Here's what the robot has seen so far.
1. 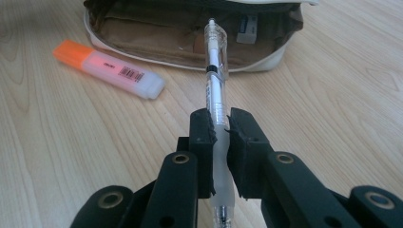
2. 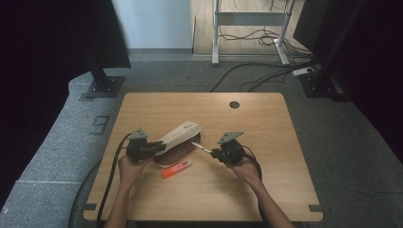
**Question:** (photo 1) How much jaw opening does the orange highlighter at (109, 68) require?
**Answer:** I'd say 2.5 centimeters.

